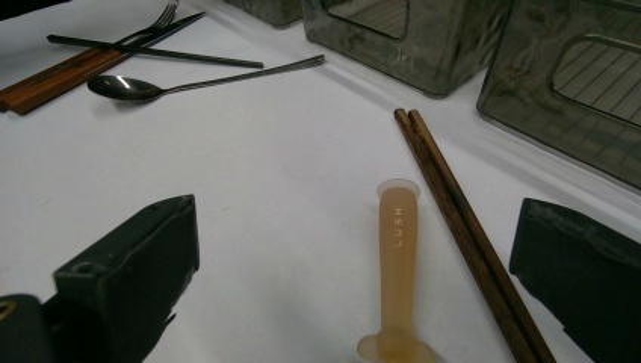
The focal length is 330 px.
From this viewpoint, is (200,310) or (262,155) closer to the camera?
(200,310)

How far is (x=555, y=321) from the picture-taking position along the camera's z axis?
0.414ft

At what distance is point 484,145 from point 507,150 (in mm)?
12

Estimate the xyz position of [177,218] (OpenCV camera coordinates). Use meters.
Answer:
(-0.032, 0.008, 0.073)

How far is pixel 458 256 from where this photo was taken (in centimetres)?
14.9

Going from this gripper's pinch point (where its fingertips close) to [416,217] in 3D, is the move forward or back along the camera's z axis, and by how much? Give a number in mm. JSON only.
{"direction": "forward", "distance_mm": 38}

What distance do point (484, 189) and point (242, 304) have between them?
0.132m

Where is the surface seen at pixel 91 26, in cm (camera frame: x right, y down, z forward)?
(-26.4, -17.9, 37.7)

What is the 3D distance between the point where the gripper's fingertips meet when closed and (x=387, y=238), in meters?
0.041

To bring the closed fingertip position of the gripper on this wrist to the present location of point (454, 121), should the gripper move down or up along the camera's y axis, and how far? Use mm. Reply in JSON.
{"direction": "up", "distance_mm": 44}

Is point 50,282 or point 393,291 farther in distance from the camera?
point 50,282

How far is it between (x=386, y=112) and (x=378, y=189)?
0.221 feet

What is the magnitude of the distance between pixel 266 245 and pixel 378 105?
0.125 metres

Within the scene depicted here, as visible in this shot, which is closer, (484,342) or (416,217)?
(484,342)

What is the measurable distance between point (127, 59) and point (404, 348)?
13.36 inches

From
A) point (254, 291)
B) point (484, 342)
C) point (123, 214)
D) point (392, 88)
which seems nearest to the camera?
point (484, 342)

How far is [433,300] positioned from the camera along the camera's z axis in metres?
0.137

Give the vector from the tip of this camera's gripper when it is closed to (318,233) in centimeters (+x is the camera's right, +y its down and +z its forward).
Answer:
(-1.0, 1.9, 5.1)

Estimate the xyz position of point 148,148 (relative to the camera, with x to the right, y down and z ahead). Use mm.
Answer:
(-115, -22, 221)

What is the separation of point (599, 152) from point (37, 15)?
23.39 inches

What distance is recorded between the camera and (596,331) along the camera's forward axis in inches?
2.58

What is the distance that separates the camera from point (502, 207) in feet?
0.531

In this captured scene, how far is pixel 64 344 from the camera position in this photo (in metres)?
0.052

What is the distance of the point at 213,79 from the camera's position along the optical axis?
0.272 metres

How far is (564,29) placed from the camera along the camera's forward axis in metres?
0.147

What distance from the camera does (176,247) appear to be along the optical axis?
0.238ft

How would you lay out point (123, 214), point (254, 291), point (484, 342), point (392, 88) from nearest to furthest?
point (484, 342) → point (254, 291) → point (123, 214) → point (392, 88)
